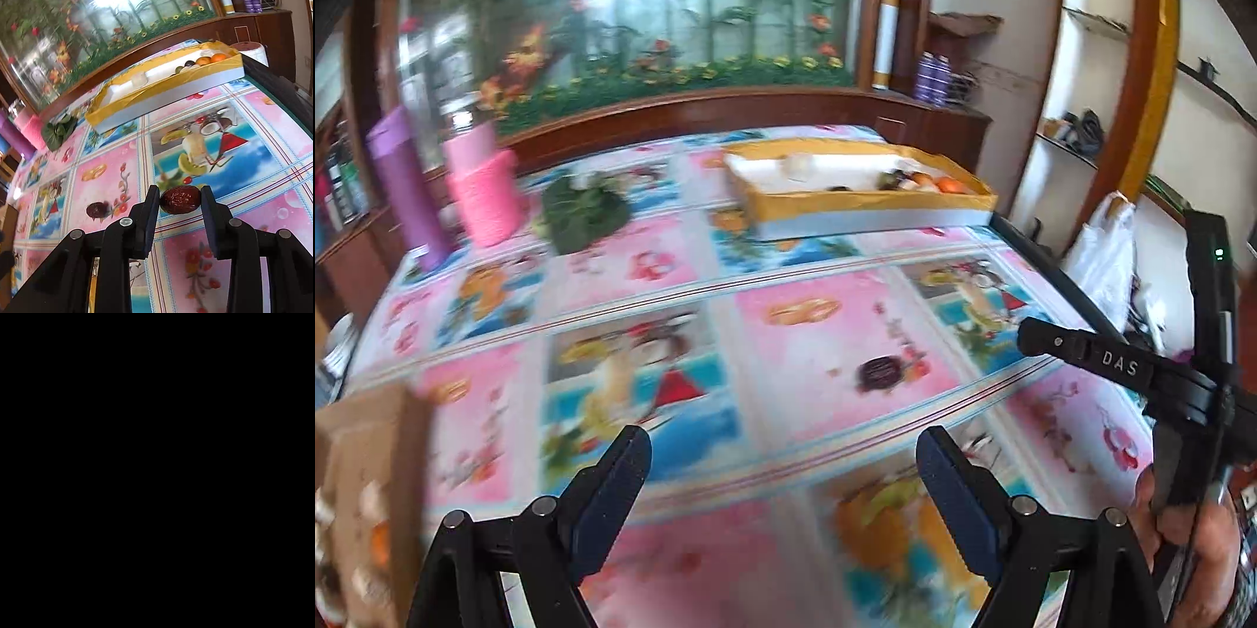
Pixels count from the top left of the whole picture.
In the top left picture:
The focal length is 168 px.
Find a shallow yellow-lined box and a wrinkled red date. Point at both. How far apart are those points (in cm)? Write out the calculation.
Shallow yellow-lined box: pixel (169, 86), depth ≈ 25.0 cm
Wrinkled red date: pixel (180, 200), depth ≈ 11.4 cm
Offset across the image ≈ 13.2 cm
Depth offset = 25.0 - 11.4 = 13.6 cm
Straight-line distance = sqrt(offset across the image^2 + depth offset^2) = sqrt(13.2^2 + 13.6^2) = 19.0 cm
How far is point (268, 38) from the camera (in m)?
0.97
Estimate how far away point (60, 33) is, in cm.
83.3
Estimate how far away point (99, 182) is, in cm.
21.4
